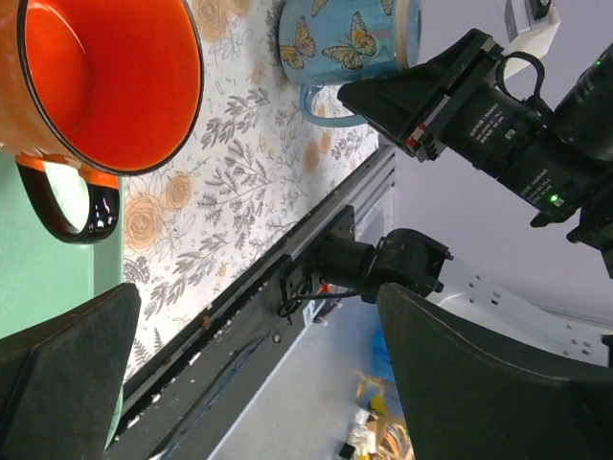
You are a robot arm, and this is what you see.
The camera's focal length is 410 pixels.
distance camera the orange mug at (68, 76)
22.3 cm.
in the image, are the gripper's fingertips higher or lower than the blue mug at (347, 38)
Lower.
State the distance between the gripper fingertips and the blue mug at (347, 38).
28.7 cm.
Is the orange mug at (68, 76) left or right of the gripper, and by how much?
Left: 10.6 cm.
